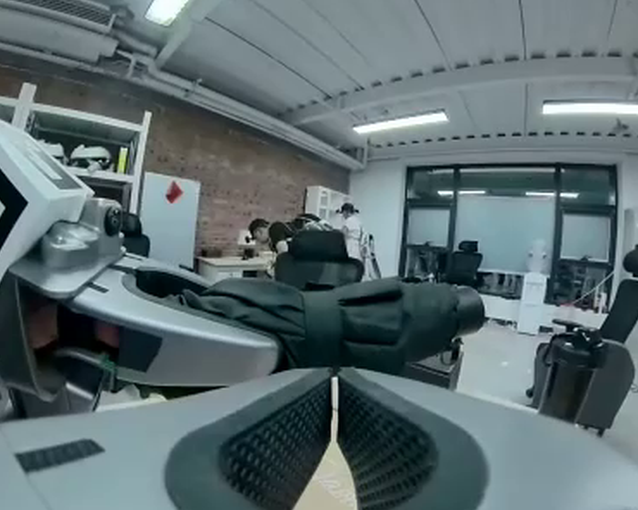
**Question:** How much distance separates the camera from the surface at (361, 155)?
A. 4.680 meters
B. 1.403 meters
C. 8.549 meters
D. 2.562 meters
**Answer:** A

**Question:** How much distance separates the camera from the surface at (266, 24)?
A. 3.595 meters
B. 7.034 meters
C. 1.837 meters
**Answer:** C

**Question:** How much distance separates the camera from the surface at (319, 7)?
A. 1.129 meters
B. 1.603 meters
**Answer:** B

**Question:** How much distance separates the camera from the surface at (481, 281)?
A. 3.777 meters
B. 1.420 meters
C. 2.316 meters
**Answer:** A

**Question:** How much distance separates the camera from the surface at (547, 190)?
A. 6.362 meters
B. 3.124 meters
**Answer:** B

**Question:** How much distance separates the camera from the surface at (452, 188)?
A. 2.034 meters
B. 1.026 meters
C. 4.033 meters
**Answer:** C

